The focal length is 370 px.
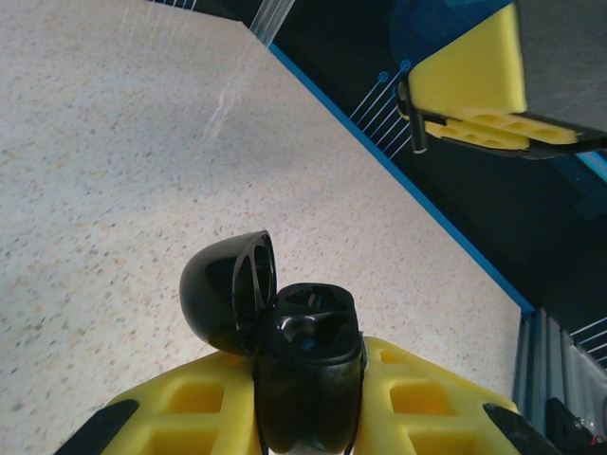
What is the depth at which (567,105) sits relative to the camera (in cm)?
12.1

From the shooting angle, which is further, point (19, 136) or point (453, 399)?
point (19, 136)

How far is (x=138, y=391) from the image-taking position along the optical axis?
0.06 m

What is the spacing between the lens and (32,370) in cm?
18.6

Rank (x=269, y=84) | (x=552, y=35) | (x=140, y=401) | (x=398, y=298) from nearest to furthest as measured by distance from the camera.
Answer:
(x=140, y=401), (x=552, y=35), (x=398, y=298), (x=269, y=84)

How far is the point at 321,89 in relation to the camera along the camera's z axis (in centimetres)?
72.9

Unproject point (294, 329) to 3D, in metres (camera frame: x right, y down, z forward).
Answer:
(-0.002, 0.022, 0.079)

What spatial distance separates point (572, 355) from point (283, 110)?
582 mm

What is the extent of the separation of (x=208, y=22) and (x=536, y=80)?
615 millimetres

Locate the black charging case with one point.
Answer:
(305, 346)

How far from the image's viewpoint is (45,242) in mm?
230

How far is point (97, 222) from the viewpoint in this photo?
260 millimetres

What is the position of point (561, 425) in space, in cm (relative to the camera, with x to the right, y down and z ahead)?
(28.8, 22.2, 40.9)

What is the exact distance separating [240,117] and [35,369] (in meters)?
0.36

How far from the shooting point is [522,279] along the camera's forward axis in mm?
628

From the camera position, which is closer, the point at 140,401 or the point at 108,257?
the point at 140,401

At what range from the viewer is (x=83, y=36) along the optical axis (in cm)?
39.1

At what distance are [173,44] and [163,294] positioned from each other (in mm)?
384
